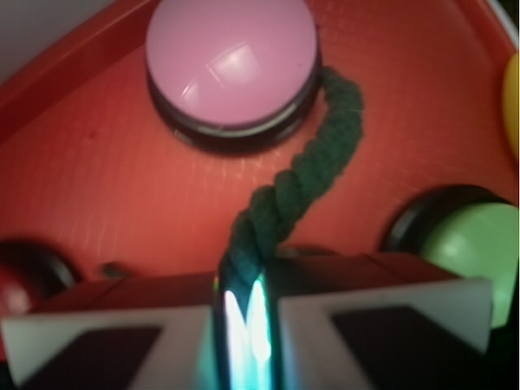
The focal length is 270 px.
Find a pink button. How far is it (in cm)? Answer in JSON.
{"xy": [230, 61], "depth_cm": 10.4}
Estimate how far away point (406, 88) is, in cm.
14.0
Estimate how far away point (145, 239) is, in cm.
14.0
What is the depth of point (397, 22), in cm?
13.9
